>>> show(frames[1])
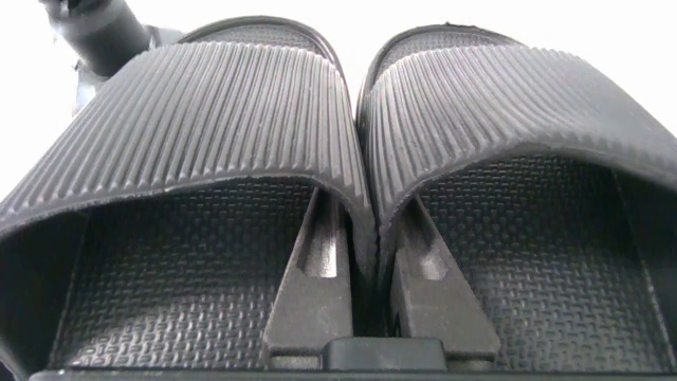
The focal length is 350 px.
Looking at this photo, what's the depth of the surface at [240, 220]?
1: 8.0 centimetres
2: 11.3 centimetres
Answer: 2: 11.3 centimetres
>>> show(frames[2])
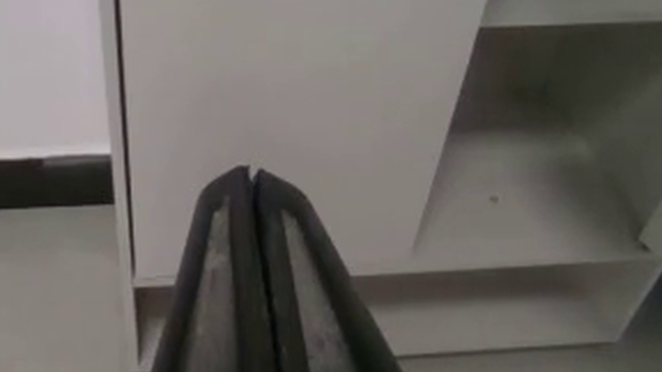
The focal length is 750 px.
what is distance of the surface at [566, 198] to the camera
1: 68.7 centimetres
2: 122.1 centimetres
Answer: 1: 68.7 centimetres
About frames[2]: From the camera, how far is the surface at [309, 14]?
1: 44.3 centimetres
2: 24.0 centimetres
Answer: 1: 44.3 centimetres
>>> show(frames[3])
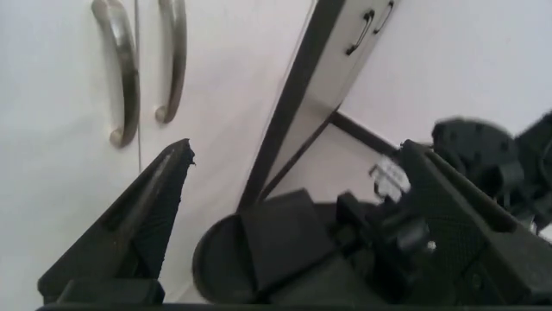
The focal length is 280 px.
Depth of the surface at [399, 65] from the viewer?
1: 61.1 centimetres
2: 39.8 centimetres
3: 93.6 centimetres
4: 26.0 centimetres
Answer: 3: 93.6 centimetres
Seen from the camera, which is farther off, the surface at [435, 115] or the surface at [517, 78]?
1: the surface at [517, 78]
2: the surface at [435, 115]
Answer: 2: the surface at [435, 115]
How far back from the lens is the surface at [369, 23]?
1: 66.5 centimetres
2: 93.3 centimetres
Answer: 1: 66.5 centimetres
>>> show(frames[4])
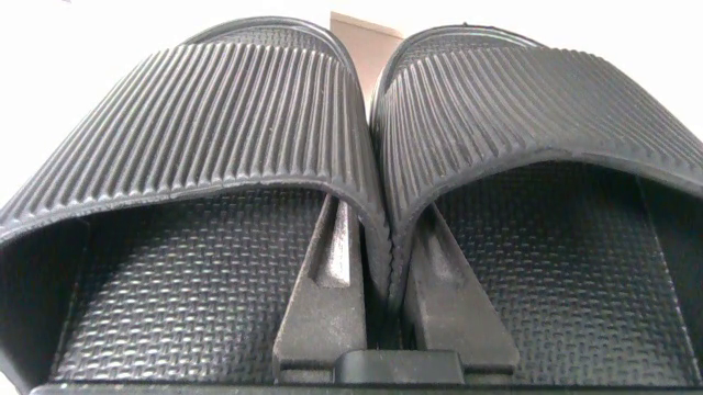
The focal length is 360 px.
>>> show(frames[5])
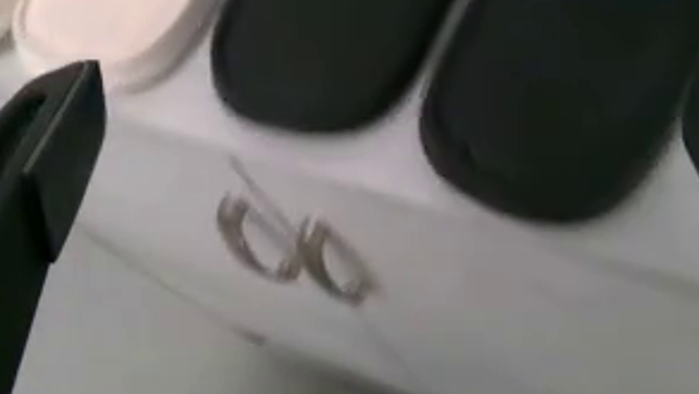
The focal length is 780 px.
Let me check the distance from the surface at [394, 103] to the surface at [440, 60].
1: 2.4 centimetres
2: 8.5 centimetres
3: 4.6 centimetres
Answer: 1: 2.4 centimetres
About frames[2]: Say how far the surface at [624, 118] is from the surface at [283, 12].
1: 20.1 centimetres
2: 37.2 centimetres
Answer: 2: 37.2 centimetres
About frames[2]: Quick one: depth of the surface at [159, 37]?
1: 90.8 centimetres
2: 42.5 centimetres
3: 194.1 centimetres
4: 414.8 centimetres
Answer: 2: 42.5 centimetres
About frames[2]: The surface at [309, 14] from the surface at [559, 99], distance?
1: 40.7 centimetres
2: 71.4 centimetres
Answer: 1: 40.7 centimetres
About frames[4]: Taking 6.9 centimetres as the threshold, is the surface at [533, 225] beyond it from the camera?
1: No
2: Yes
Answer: 2: Yes
